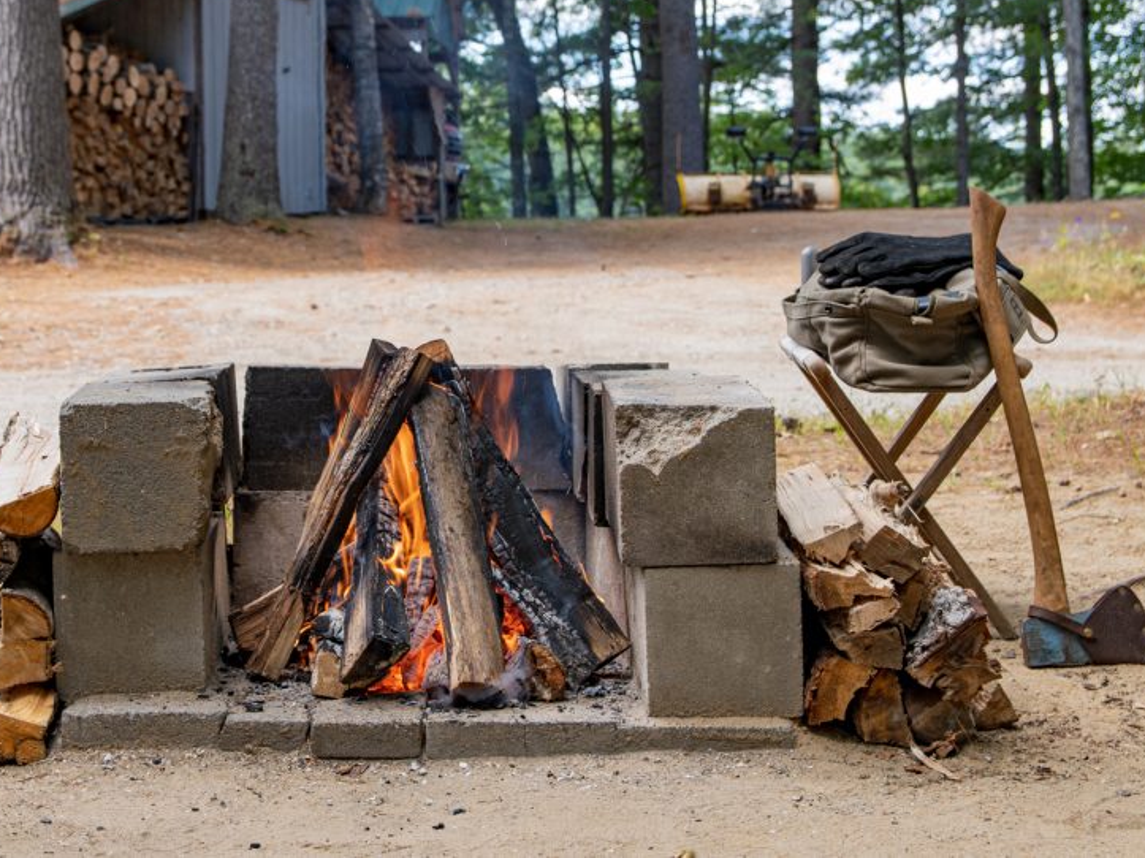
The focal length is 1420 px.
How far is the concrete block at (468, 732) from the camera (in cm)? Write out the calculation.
Opposite edges: (424, 735), (524, 735)
Actual size ≈ 22.5 cm
Size in pixels = 524 - 424 = 100 px
Distance = focal length * actual size / size in pixels = 1420 * 22.5 / 100 = 319.5 cm
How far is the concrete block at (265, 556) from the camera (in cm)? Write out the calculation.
Opposite edges: (249, 491), (239, 607)
Actual size ≈ 33.7 cm
Size in pixels = sqrt((249 - 239)^2 + (607 - 491)^2) = 116 px
Distance = focal length * actual size / size in pixels = 1420 * 33.7 / 116 = 412.5 cm
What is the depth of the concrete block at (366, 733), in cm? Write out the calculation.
Opposite edges: (309, 729), (424, 729)
Actual size ≈ 25.8 cm
Size in pixels = 424 - 309 = 115 px
Distance = focal length * actual size / size in pixels = 1420 * 25.8 / 115 = 318.6 cm
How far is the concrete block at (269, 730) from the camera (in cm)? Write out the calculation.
Opposite edges: (220, 728), (309, 731)
Actual size ≈ 20.3 cm
Size in pixels = sqrt((309 - 220)^2 + (731 - 728)^2) = 89 px
Distance = focal length * actual size / size in pixels = 1420 * 20.3 / 89 = 323.9 cm
